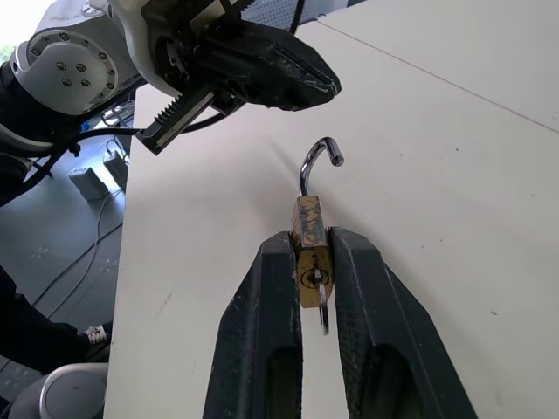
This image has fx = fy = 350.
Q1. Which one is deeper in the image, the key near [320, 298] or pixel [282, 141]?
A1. Pixel [282, 141] is deeper.

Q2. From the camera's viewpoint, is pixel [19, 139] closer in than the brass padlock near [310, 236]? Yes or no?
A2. no

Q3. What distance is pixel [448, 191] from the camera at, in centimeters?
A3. 26.5 cm from the camera.

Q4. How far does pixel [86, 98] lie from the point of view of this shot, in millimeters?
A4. 238 mm.

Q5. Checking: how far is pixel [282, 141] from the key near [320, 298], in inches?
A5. Best guess: 12.0 in.

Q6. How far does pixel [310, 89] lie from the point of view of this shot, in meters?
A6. I'd say 0.129 m.

